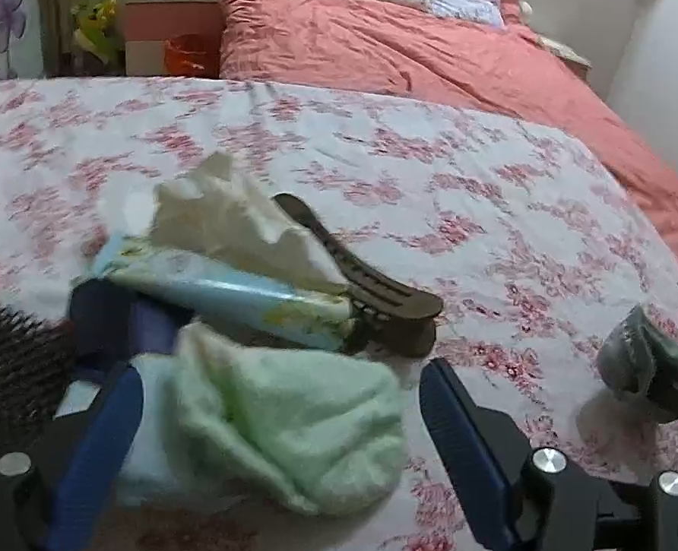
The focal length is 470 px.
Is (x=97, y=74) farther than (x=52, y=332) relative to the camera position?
Yes

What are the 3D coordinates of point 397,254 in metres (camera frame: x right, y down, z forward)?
(0.033, -0.011, 0.258)

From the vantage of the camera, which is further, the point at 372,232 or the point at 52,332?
the point at 372,232

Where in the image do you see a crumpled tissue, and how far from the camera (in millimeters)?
[235,213], 192 millimeters

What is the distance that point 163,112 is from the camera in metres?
0.319

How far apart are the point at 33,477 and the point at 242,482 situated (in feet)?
0.234

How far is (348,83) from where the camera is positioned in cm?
105.8

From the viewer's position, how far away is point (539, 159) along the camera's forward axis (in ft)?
1.299

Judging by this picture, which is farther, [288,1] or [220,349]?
[288,1]

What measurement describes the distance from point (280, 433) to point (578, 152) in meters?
0.442

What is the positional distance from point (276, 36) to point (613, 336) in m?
1.285

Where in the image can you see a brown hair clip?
(362, 273)

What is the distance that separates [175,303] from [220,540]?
0.288ft

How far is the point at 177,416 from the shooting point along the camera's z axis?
0.394ft

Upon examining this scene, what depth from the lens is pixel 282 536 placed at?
14.3 cm

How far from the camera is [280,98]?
0.366 meters

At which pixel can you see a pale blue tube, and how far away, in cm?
(235, 295), 17.4 cm

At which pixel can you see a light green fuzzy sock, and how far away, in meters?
(309, 425), 0.145 meters

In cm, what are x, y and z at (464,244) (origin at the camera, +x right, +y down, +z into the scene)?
(7.7, -1.8, 27.8)

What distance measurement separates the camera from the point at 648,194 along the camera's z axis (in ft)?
3.387

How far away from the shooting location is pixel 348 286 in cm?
20.0
